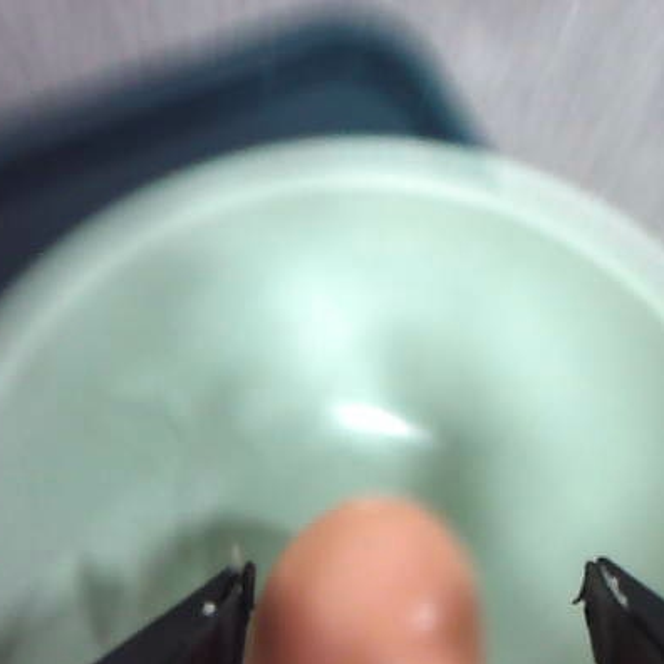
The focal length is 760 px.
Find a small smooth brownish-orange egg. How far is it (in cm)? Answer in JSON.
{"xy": [363, 654], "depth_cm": 10.9}
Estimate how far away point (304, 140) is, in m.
0.203
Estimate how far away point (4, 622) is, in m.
0.122
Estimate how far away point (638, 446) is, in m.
0.155
